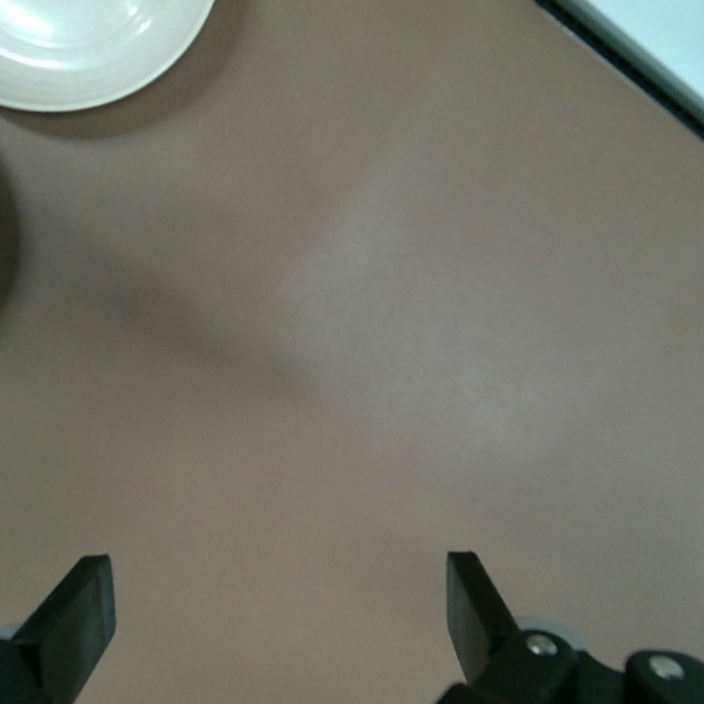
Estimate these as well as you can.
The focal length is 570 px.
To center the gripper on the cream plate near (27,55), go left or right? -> Hmm, left.
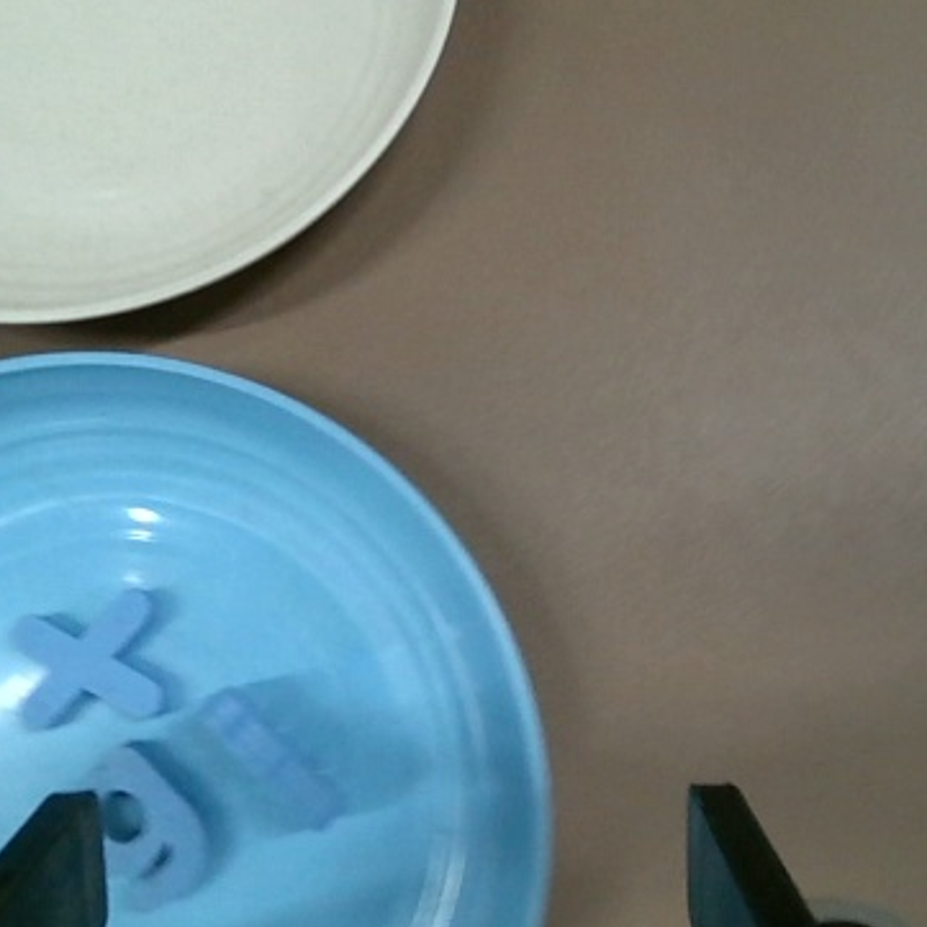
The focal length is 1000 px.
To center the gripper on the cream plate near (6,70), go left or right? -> Hmm, left.
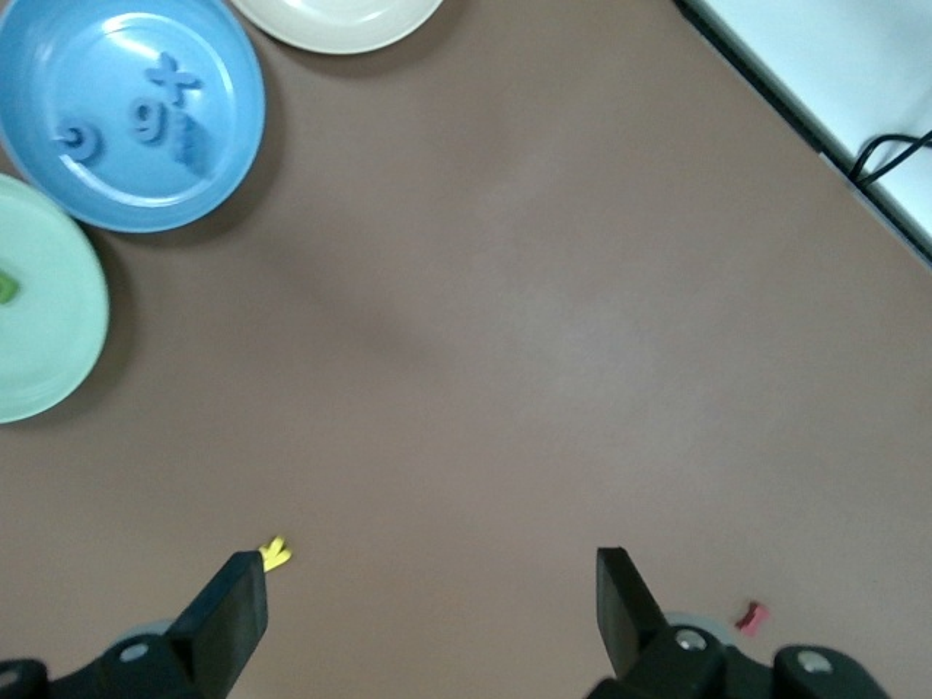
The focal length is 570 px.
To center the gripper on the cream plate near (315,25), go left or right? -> Hmm, left.
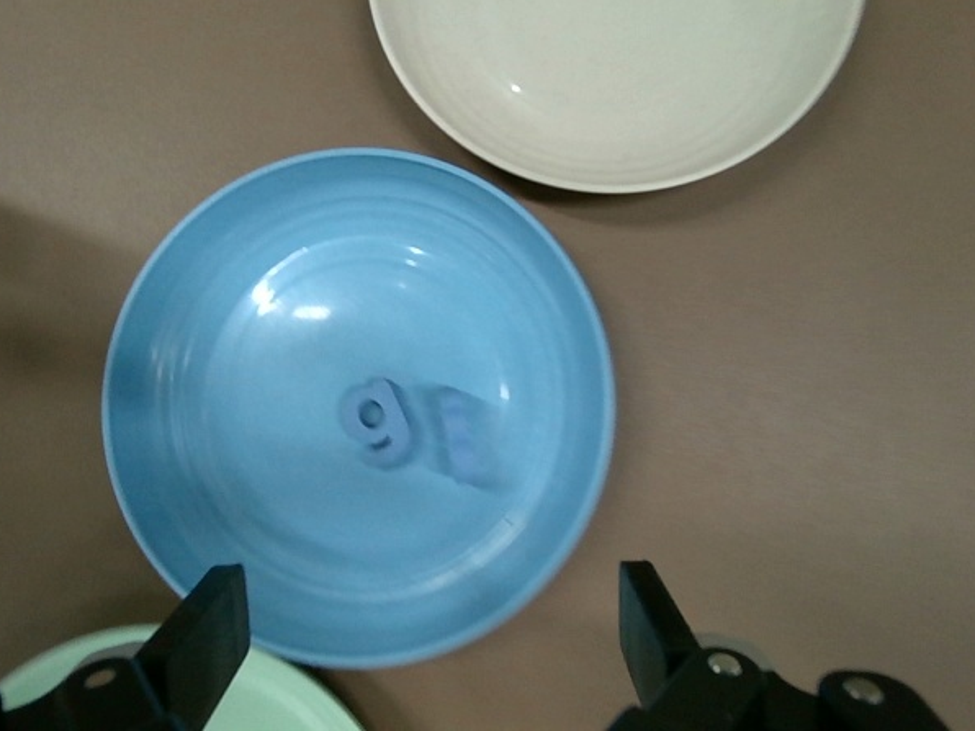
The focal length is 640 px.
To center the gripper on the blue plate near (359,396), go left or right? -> Hmm, left.
